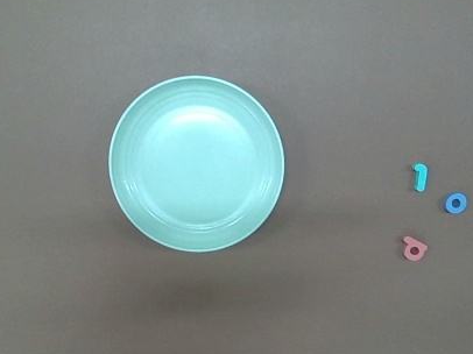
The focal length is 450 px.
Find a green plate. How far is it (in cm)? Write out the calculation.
Location: (198, 163)
Opposite edges: (196, 76), (196, 252)
Size in pixels = 252 - 76 = 176 px
True size ≈ 19.8 cm
Depth = focal length · true size / size in pixels = 450 · 19.8 / 176 = 50.6 cm
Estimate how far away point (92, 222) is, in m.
0.550
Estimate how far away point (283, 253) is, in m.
0.558
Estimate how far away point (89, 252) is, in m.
0.559
